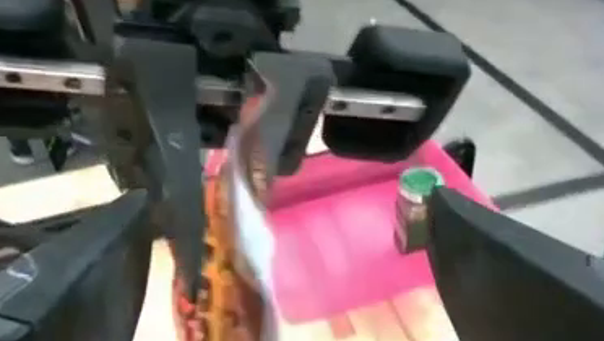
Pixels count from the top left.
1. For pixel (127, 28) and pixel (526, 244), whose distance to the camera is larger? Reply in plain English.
Looks like pixel (127, 28).
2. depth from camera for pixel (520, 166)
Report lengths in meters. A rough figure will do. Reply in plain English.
Roughly 2.04 m.
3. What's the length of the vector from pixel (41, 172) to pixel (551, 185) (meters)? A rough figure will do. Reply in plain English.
1.90 m or so.
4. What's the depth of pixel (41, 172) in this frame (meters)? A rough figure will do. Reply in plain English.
Looks like 2.01 m.
